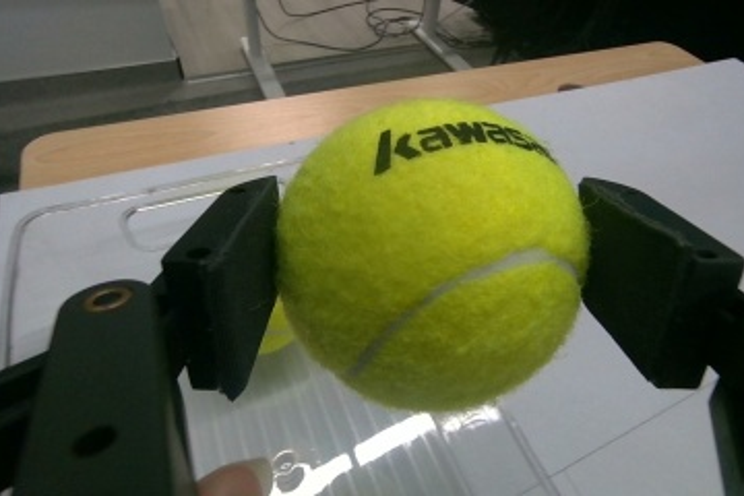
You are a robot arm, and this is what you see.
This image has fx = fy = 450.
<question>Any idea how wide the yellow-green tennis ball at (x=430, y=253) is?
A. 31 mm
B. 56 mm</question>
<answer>B. 56 mm</answer>
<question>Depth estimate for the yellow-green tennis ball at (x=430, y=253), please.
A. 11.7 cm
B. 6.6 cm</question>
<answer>B. 6.6 cm</answer>
